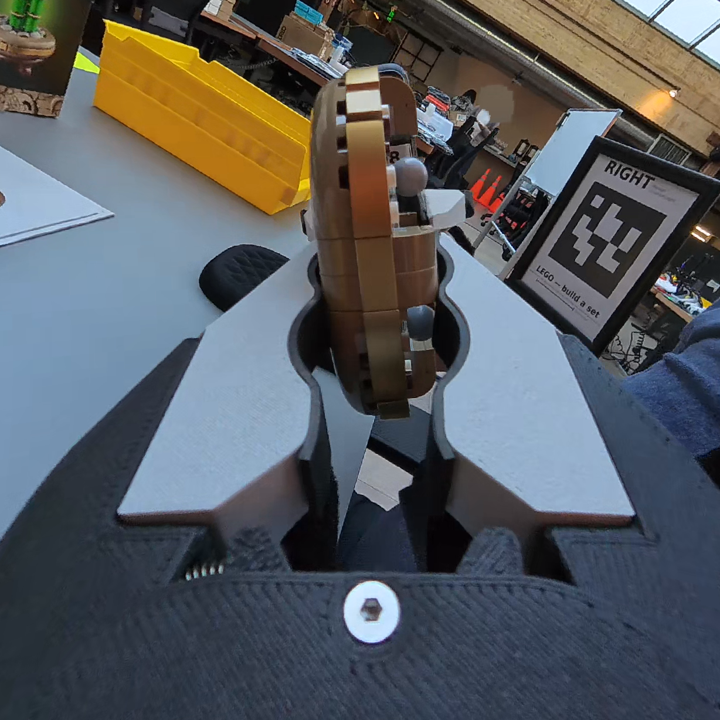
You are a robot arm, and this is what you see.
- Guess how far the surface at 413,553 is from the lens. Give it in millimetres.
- Its depth is about 260 mm.
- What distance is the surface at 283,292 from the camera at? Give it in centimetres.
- Around 10.7 cm.
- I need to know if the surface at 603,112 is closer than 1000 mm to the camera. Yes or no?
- no
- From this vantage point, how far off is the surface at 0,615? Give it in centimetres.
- Close to 6.2 cm.
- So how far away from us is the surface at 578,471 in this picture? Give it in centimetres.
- Maybe 7.0 cm.
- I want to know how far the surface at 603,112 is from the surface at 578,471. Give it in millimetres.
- 3382 mm or so.
